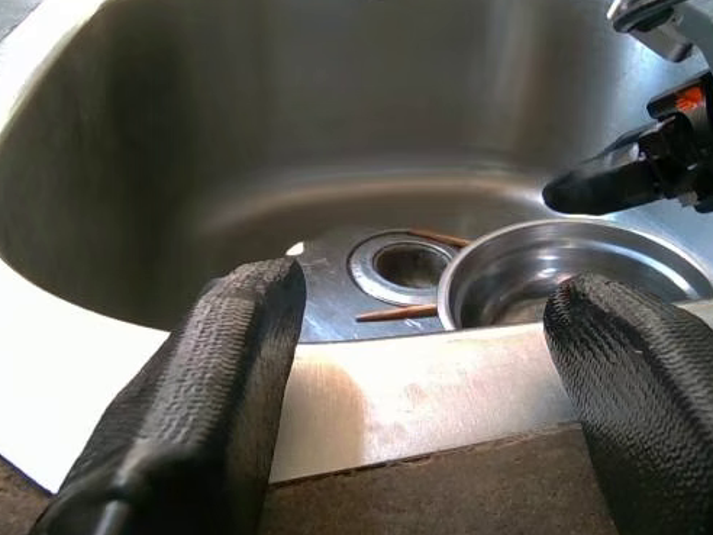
Could you estimate how far the surface at (544, 419) is from the camera in centimeters? Round it. Write numbers in words. -> Ten centimetres
If I'm looking through this camera, how far away is the surface at (2, 177) in centimeters? Round it. Write numbers in words. -> Eighteen centimetres
Give me the direct distance from the surface at (405, 41) to the surface at (315, 534). In centimeters, please. Round it. Write numbers in words. -> Forty-nine centimetres
